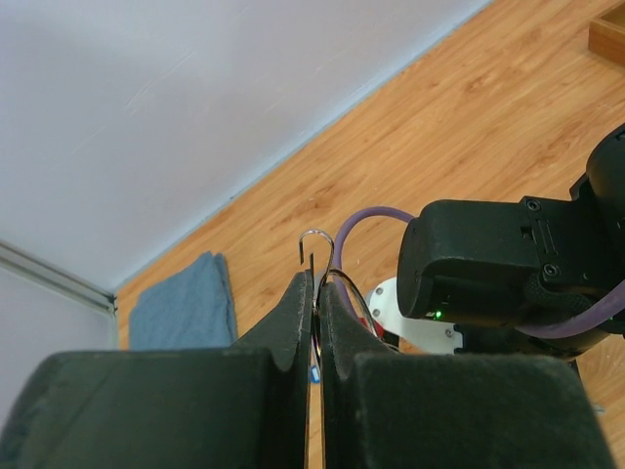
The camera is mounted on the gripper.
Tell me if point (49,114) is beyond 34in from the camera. No
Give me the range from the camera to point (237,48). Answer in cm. About 60.5cm
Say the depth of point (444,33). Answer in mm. About 710mm
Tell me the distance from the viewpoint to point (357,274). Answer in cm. About 51.6cm
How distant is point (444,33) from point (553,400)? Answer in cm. About 81.6cm
